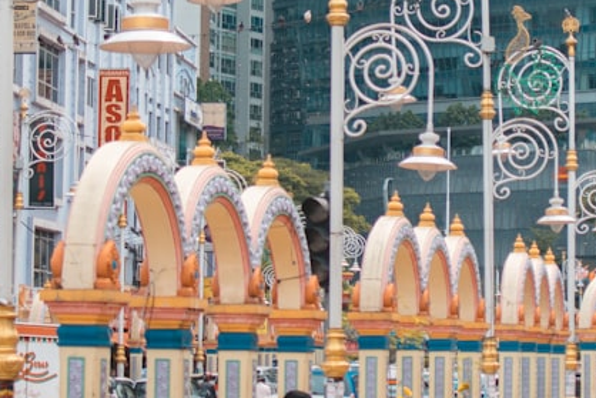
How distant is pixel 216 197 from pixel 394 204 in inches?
296

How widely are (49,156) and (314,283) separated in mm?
22294

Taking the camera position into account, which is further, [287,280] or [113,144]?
[287,280]

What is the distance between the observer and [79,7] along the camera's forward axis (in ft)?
214

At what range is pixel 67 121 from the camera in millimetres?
60736

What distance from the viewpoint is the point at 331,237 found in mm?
22475

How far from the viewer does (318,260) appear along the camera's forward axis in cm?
2750

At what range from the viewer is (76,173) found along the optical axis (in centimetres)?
6223

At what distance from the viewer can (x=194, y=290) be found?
1855 centimetres

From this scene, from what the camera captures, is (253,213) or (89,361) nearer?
(89,361)

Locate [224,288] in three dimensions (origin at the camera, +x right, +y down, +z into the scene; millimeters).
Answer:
(-782, 961, 20481)

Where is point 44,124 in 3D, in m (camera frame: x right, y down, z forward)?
(-5.77, -1.70, 43.95)

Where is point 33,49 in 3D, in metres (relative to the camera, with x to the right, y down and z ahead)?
(-5.79, -3.29, 42.20)

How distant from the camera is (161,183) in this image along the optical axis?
18.0 meters

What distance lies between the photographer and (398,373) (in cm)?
2711

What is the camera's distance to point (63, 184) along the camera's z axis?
6176 centimetres

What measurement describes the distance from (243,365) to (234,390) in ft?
0.93

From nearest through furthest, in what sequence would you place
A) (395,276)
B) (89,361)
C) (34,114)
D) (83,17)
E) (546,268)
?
1. (89,361)
2. (395,276)
3. (546,268)
4. (34,114)
5. (83,17)

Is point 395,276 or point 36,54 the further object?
point 36,54

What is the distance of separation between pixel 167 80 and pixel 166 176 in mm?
58397

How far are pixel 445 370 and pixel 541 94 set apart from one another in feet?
26.5

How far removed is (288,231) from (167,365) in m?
4.34

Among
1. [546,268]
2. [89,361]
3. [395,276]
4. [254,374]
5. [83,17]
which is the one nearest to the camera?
[89,361]
